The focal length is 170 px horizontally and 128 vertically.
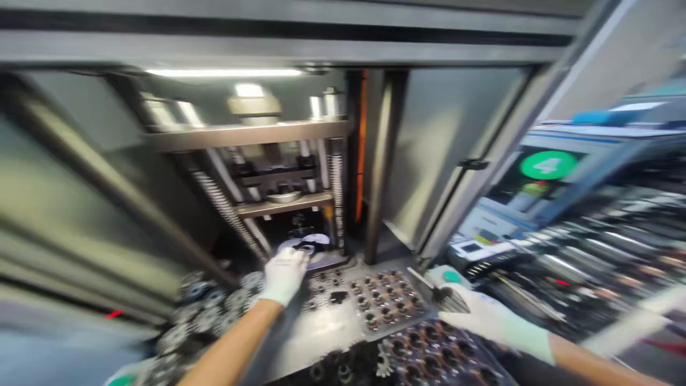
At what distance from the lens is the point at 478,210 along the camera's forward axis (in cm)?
100.6

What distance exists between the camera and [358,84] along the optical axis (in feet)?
1.104

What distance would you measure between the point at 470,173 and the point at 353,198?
0.323 metres

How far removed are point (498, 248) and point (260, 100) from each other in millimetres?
804

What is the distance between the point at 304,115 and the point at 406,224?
0.559 metres

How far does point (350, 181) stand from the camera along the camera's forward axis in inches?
19.50

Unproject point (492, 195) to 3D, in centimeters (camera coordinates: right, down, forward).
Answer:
(83.3, 1.8, 91.0)

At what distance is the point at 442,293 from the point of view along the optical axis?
344 millimetres

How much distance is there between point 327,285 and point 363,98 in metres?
0.649

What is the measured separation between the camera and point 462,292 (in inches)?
12.91

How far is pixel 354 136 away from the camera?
0.407 metres

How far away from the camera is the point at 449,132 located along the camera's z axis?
1.182 ft

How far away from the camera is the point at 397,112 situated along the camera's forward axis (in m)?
0.251

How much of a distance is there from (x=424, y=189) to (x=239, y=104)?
1.590 feet

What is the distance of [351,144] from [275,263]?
1.357 feet

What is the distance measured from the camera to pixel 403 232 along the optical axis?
25.45 inches

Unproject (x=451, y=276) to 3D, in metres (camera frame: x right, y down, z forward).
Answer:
(0.293, 0.291, 0.436)

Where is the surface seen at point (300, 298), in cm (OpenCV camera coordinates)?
(-12.1, 44.8, 53.2)
